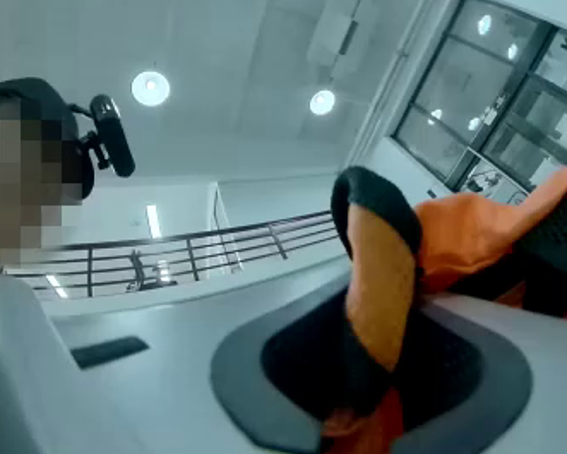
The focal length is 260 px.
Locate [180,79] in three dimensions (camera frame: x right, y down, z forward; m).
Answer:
(-1.955, -2.376, 4.161)

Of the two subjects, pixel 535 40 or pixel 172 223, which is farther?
pixel 172 223

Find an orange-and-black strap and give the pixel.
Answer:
[379, 256]

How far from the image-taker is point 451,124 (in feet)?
11.94

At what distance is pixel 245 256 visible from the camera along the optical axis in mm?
4181

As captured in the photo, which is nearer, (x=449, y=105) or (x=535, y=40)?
(x=535, y=40)

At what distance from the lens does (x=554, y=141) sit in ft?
7.04

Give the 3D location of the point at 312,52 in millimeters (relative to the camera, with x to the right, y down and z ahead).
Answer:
(315, -2804, 3605)

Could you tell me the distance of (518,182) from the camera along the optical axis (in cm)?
281.3

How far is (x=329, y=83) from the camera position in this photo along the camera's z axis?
4744 millimetres

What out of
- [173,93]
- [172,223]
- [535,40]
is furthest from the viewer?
[172,223]

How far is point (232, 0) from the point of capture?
3.25 meters

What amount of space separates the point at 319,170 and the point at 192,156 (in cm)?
260.8

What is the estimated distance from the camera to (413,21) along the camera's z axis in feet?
9.90

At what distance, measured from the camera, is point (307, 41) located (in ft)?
13.03

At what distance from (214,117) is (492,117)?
16.603ft

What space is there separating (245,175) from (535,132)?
511.1 centimetres

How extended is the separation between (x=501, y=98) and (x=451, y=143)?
1246mm
